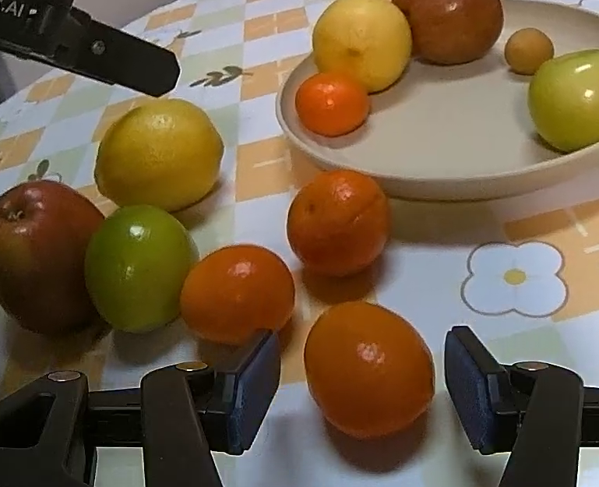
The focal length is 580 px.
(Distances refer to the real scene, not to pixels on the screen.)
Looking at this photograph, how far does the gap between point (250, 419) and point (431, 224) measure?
0.14m

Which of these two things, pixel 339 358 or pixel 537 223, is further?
pixel 537 223

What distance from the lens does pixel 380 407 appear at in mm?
135

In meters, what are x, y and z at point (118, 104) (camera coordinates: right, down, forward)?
(-0.139, -0.103, 0.417)

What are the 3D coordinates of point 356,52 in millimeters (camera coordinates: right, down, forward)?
(28, -97, 285)

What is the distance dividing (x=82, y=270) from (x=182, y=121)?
8.4 centimetres

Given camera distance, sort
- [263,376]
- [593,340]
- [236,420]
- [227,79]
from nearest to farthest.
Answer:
1. [236,420]
2. [263,376]
3. [593,340]
4. [227,79]

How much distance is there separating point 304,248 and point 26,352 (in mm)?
136

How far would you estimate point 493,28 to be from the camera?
29.5cm

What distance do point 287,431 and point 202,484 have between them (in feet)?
0.38

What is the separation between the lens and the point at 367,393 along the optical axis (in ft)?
0.44

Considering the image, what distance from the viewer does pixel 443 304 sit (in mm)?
200

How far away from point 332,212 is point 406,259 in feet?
0.14

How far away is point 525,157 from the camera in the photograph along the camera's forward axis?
0.794 feet

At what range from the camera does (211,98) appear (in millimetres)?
378

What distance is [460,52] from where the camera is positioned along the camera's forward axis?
301mm

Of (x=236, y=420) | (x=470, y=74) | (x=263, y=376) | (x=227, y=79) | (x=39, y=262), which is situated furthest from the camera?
(x=227, y=79)

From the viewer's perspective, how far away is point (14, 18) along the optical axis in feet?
0.47

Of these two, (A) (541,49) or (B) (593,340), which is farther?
(A) (541,49)

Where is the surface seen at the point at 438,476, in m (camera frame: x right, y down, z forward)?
(0.038, 0.067, 0.152)

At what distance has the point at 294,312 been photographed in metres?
0.21

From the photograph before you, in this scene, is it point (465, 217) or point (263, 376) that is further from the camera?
point (465, 217)

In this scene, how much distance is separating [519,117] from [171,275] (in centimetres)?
18.0
